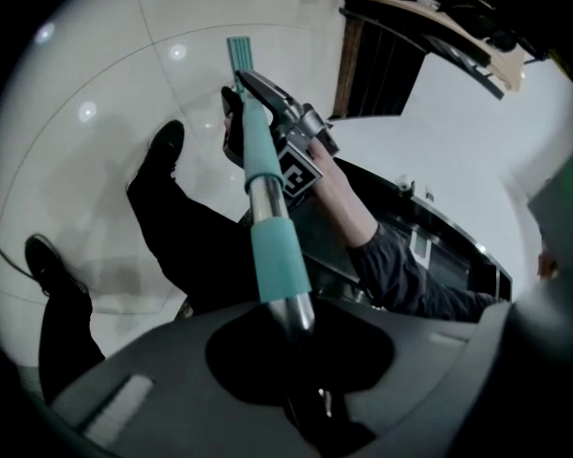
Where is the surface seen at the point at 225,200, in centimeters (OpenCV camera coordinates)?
(-30.7, -14.2, 68.0)

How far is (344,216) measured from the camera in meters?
0.195

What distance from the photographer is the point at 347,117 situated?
1315 millimetres

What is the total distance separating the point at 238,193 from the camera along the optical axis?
2.408ft

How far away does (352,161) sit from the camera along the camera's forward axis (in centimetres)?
102.9

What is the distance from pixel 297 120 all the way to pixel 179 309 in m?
1.043

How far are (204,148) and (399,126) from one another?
6.798 feet

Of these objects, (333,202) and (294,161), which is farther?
(333,202)

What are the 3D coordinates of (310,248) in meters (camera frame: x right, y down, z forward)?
(0.161, 0.131, 0.919)

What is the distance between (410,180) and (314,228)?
0.798 metres

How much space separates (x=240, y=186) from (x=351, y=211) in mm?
659

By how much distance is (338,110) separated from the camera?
124.3cm

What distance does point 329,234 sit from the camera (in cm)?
94.7

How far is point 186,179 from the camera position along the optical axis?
0.458 meters

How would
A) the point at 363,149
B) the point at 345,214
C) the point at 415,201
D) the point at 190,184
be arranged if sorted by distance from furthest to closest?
the point at 363,149 > the point at 415,201 > the point at 190,184 > the point at 345,214

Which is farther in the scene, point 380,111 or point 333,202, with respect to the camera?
point 380,111

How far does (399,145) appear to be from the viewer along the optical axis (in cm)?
109.4

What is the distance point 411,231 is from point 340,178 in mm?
1242

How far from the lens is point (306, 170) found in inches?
6.07

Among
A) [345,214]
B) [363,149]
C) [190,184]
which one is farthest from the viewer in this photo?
[363,149]

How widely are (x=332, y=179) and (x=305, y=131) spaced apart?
76 millimetres

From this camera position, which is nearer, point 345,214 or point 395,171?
point 345,214

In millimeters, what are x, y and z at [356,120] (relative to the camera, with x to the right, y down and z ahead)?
(788, -1256, 1285)
